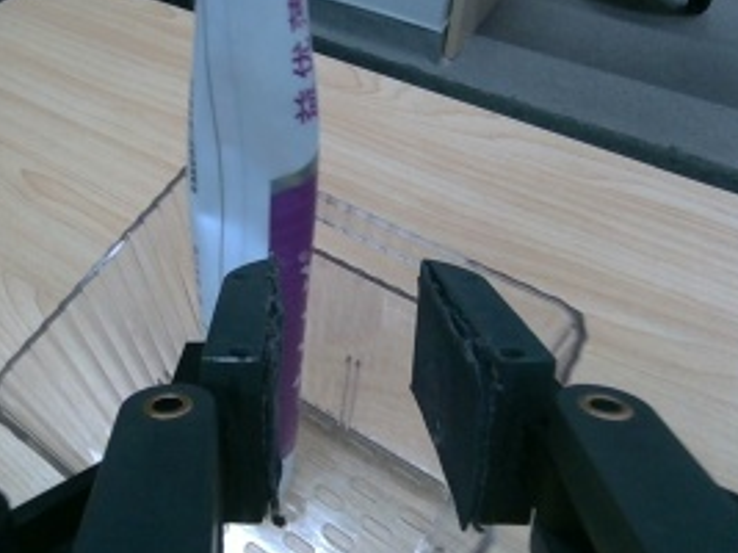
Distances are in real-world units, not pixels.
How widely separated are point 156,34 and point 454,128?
0.221 meters

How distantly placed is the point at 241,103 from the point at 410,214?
0.633ft

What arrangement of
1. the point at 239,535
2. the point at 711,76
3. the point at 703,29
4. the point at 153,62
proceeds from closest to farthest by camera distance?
the point at 239,535, the point at 153,62, the point at 711,76, the point at 703,29

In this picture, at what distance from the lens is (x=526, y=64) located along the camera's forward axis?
1.464 m

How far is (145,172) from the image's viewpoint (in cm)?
32.2

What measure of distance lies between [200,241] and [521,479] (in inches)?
4.35

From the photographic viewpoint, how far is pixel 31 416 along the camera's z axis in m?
0.140

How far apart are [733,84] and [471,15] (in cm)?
60.7

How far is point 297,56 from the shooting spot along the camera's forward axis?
0.128 meters

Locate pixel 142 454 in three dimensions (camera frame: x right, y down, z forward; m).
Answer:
(-0.023, 0.018, 0.058)

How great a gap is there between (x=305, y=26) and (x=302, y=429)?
0.525 ft

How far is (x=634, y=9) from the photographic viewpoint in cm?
162.4

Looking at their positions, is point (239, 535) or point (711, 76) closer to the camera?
point (239, 535)

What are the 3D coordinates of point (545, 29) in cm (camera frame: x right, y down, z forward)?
(43.8, -62.1, 155.7)

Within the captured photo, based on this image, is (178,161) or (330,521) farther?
(178,161)

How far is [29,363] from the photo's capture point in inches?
5.26

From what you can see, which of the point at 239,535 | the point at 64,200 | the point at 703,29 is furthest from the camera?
the point at 703,29

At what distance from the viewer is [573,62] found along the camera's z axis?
4.836 feet

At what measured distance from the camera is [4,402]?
0.130m

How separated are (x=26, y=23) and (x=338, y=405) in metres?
0.376

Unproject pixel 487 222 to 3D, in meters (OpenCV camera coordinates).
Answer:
(0.059, -0.028, 0.316)

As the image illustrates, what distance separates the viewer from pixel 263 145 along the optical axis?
0.137 meters

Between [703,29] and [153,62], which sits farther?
[703,29]
